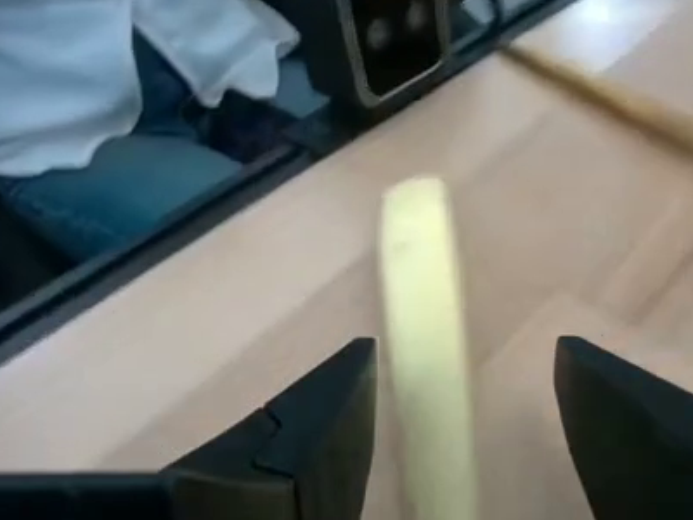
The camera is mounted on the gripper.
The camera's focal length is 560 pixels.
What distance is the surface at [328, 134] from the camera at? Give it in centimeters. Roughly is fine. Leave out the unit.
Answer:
20
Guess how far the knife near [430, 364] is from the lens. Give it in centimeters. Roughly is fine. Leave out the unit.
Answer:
12
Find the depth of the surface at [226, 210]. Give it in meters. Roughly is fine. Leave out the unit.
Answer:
0.18
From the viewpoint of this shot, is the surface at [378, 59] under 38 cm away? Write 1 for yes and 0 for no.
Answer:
1
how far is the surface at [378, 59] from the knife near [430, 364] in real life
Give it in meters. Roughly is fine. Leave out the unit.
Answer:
0.11
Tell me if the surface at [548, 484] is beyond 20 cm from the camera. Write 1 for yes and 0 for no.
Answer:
0
